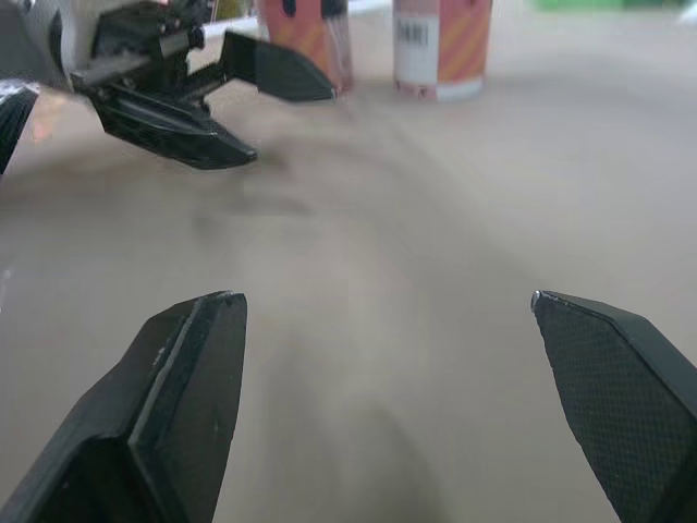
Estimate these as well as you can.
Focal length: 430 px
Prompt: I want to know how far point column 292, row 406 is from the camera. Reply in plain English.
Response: Roughly 0.119 m from the viewpoint.

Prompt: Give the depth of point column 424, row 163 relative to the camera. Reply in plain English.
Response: Looks like 0.228 m.

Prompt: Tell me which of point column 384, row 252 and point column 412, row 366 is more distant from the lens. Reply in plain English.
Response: My answer is point column 384, row 252.

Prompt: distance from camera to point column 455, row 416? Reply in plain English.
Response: 0.114 m or so.

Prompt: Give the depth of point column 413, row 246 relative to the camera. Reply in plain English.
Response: 0.173 m from the camera.

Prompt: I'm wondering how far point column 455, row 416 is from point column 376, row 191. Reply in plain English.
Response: approx 0.124 m

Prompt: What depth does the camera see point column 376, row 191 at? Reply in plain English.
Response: Roughly 0.210 m.

